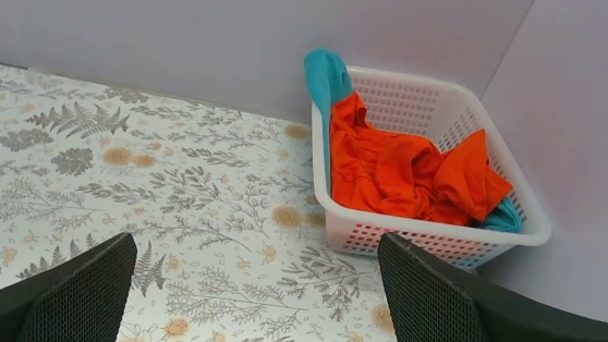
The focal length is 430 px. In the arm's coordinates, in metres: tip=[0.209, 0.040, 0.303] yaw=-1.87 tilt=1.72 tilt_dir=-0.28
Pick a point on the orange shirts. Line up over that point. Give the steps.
Orange shirts: pixel (402, 171)
Spot straight below the gripper: below the image
Offset right in the image ≈ 0.207 m
Offset up in the image ≈ 0.323 m
Image right, in the arm's axes = (cos(yaw), sin(yaw)) = (cos(-1.87), sin(-1.87)) = (-0.295, -0.956)
Image up, in the arm's axes = (-sin(yaw), cos(yaw)) = (0.956, -0.295)
Move = offset right × image right + offset up × image up = 0.207 × (-0.295, -0.956) + 0.323 × (0.956, -0.295) = (0.248, -0.293) m
Goal = tip + move = (0.209, 0.040) + (0.248, -0.293) = (0.457, -0.253) m
Length of the move = √(0.248² + (-0.293)²) = 0.384 m
Lined up already (within 0.02 m)? 0.384 ≥ 0.02, so no
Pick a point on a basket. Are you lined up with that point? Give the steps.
Basket: pixel (434, 239)
Spot straight below the gripper: below the image
Offset right in the image ≈ 0.212 m
Offset up in the image ≈ 0.207 m
Image right, in the arm's axes = (cos(yaw), sin(yaw)) = (cos(-1.87), sin(-1.87)) = (-0.295, -0.956)
Image up, in the arm's axes = (-sin(yaw), cos(yaw)) = (0.956, -0.295)
Move = offset right × image right + offset up × image up = 0.212 × (-0.295, -0.956) + 0.207 × (0.956, -0.295) = (0.135, -0.264) m
Goal = tip + move = (0.209, 0.040) + (0.135, -0.264) = (0.344, -0.224) m
Length of the move = √(0.135² + (-0.264)²) = 0.297 m
Lined up (within 0.02 m)? 0.297 ≥ 0.02, so no
